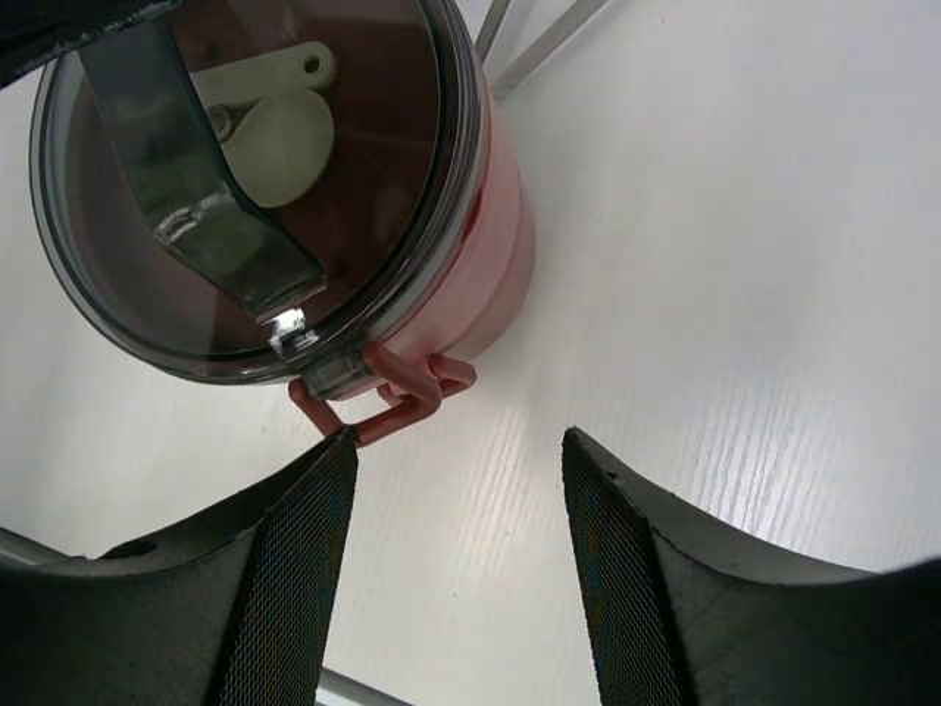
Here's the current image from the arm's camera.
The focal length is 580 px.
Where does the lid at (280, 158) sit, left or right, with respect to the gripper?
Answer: Left, I think.
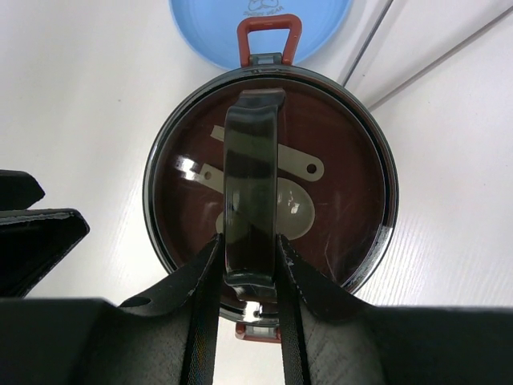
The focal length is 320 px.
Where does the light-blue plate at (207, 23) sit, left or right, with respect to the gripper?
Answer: Left, I think.
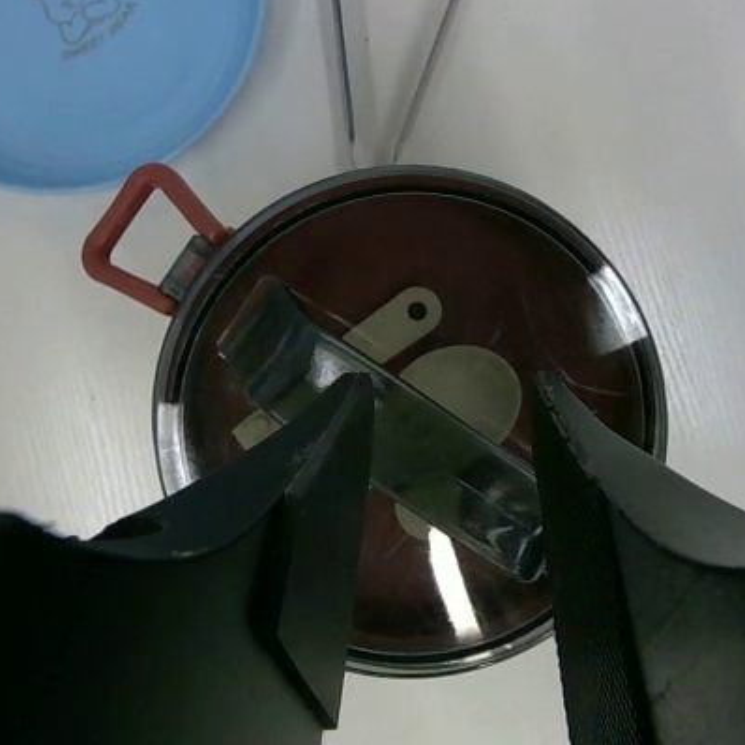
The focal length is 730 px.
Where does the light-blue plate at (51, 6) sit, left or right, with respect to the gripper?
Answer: Left, I think.
